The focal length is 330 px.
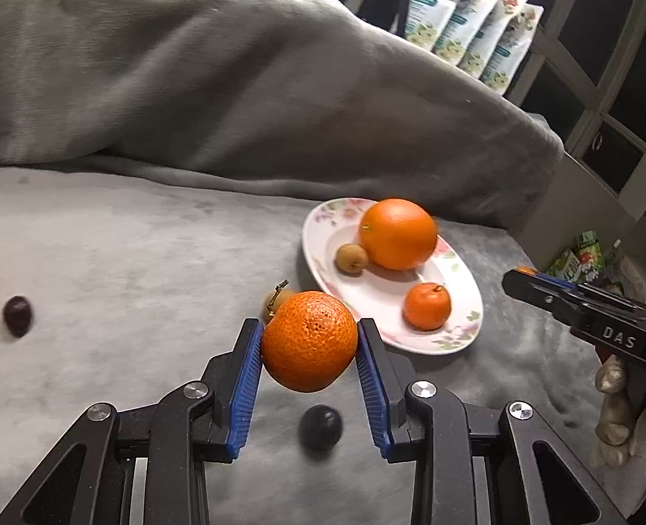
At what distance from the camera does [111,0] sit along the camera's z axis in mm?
149

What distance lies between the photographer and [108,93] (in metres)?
0.204

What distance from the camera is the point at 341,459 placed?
171mm

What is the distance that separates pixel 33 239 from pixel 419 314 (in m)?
0.315

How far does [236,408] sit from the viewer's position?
2.99 inches

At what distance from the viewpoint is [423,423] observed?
73 millimetres

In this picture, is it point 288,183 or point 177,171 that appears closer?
point 177,171

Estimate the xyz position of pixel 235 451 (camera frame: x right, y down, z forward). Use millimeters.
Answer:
(-20, 45, 67)

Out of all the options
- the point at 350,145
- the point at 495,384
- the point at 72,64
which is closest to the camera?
the point at 72,64

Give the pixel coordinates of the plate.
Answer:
[317, 240]

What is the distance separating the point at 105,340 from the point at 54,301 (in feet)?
0.159

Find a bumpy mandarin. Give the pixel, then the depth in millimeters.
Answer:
[308,339], 102 millimeters

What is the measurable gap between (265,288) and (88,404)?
0.500ft

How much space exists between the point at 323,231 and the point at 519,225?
0.456m

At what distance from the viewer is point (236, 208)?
0.974 ft

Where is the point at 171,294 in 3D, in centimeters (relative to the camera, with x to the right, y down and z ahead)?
(-10.4, 2.3, 20.9)

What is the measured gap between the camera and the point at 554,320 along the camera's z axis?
14.71 inches

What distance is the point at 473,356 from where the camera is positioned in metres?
0.271
